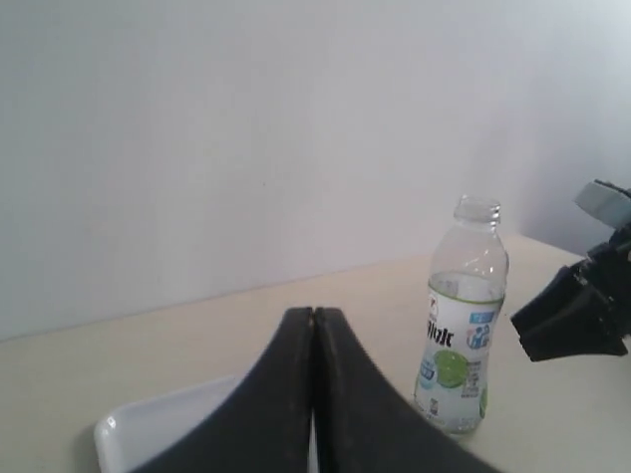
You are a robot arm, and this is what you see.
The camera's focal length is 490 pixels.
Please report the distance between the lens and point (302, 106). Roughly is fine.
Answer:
The depth at point (302, 106) is 68 cm.
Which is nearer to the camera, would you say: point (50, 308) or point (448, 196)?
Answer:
Between point (448, 196) and point (50, 308), the nearer to the camera turns out to be point (50, 308).
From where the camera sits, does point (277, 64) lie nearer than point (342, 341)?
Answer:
Nope
